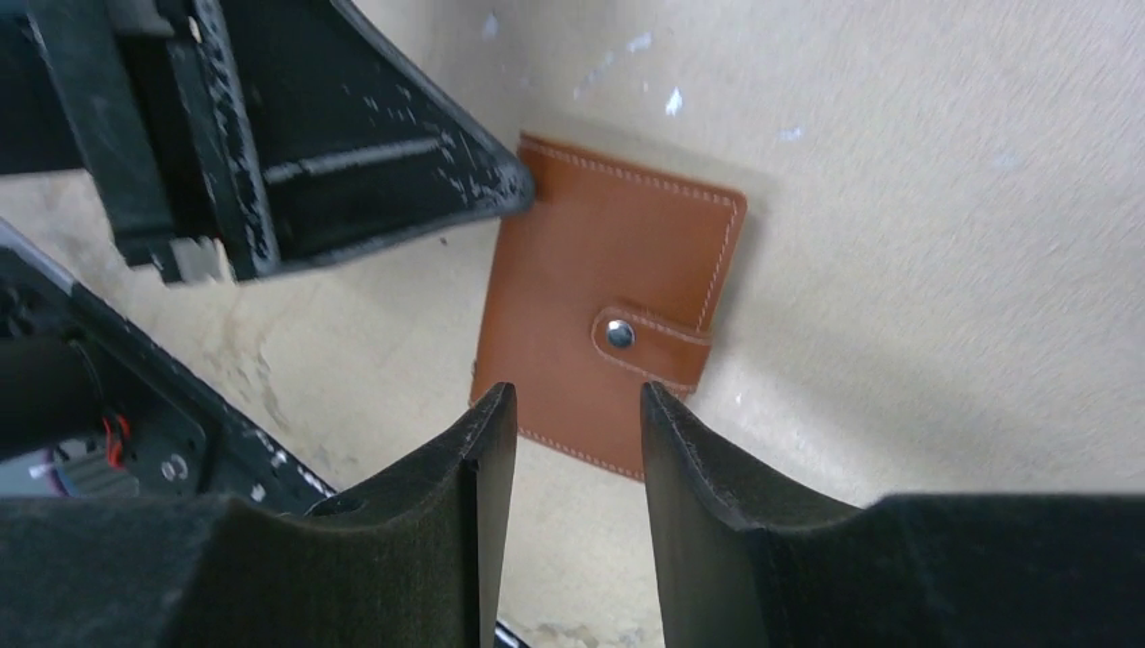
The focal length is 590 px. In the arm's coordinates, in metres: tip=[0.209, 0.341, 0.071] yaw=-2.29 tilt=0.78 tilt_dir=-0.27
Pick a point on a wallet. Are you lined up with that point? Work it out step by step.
Wallet: pixel (613, 255)
Spot straight below the gripper: (637, 351)
Gap right in the picture ~ -0.008 m
Gap up in the picture ~ 0.032 m
Picture right, in the arm's axes = (cos(yaw), sin(yaw)) = (cos(-2.29), sin(-2.29)) = (-0.659, -0.752)
Picture up, in the arm's axes = (-sin(yaw), cos(yaw)) = (0.752, -0.659)
Move = gap right * picture right + gap up * picture up = -0.008 * (-0.659, -0.752) + 0.032 * (0.752, -0.659) = (0.029, -0.015) m
Target = tip + move = (0.209, 0.341) + (0.029, -0.015) = (0.238, 0.326) m
Distance to move = sqrt(0.029**2 + (-0.015)**2) = 0.033 m
Lined up (within 0.02 m)? 0.033 >= 0.02, so no
